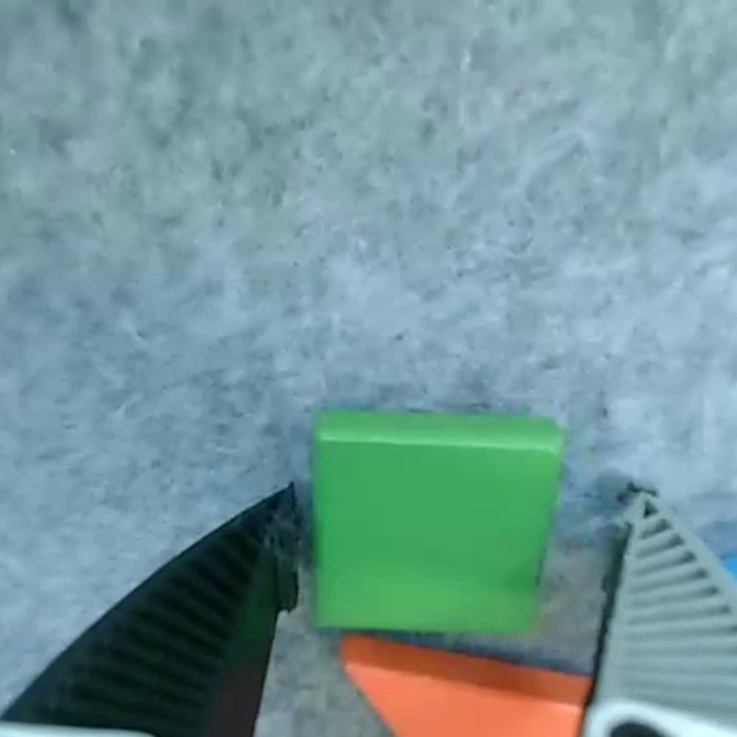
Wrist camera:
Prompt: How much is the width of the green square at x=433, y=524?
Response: 1.3 in.

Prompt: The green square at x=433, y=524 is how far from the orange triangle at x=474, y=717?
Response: 1.5 in.

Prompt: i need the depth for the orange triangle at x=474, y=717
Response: 4.8 in.

